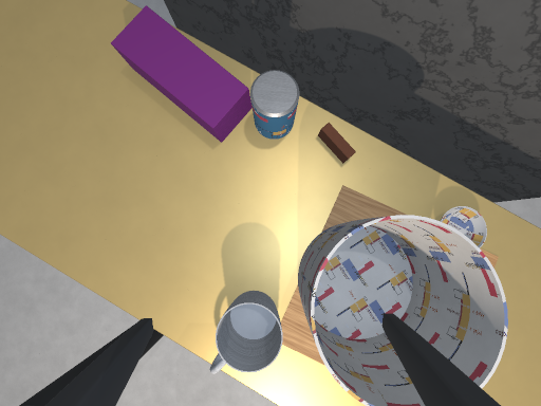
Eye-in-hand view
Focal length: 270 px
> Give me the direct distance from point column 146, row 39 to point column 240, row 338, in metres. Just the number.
0.524
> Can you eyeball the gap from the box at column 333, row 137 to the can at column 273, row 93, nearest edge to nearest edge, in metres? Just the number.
0.049
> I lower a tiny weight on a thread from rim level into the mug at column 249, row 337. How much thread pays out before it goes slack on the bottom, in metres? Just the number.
0.097
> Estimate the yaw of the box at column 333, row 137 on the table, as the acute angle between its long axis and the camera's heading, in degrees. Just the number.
39
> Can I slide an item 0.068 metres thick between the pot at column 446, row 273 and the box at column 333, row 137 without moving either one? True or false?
true
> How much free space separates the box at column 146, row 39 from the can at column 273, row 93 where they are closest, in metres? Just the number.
0.011
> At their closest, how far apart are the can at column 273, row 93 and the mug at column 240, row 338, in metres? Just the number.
0.271
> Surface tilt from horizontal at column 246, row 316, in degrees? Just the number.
0
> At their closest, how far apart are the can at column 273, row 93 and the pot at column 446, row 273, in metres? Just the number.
0.183
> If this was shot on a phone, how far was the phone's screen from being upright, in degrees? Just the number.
85
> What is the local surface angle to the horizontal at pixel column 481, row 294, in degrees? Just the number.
90
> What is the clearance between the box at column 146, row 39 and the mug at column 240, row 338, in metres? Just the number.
0.270
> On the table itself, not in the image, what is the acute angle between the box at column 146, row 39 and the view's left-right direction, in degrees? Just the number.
40
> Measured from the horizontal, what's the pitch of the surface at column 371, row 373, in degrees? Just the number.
89
